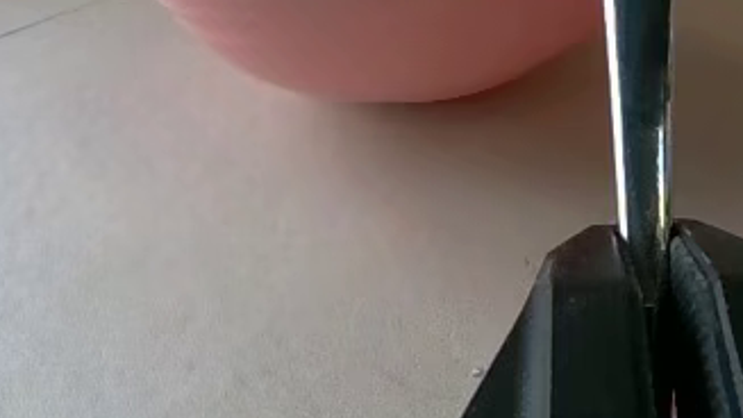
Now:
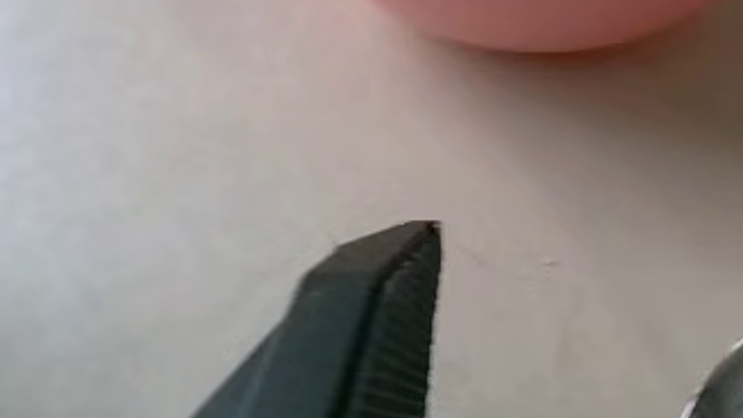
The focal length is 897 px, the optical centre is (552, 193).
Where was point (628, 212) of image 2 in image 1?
hidden
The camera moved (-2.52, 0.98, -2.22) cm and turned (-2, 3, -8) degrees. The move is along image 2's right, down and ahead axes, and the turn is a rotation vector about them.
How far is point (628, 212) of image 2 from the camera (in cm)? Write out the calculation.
Match in image 1: hidden, so can't triangulate
Depth by eye ≈ 19.4 cm
